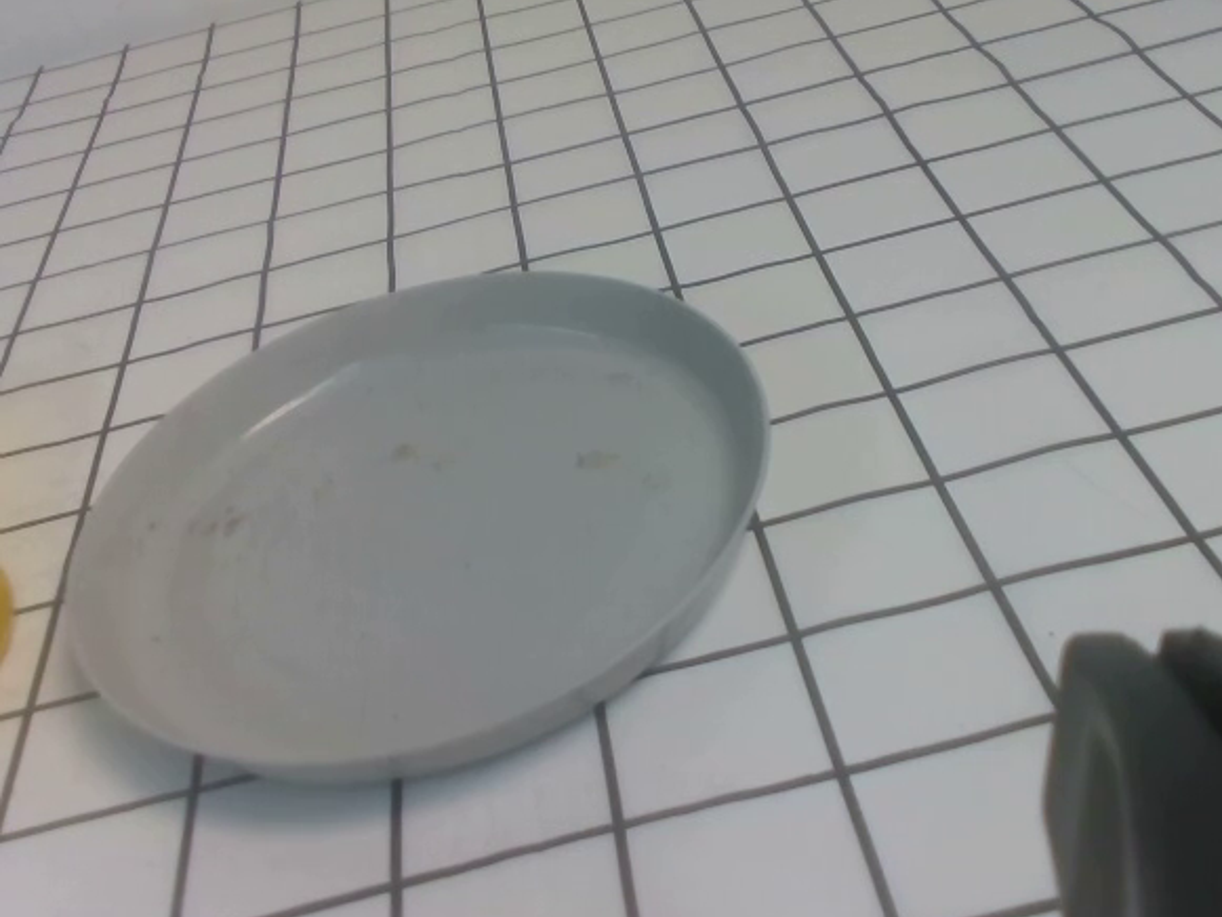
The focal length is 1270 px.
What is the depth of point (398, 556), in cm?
34.7
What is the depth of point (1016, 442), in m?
0.340
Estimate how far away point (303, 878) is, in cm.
28.0
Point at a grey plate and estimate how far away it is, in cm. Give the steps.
Position in the image: (428, 526)
Edges: (84, 666), (760, 396)
Span in pixels = √((760 - 84)² + (666 - 396)²) = 728 px
True span ≈ 18.7 cm
Depth = focal length × true span / span in pixels = 1270 × 18.7 / 728 = 32.6 cm
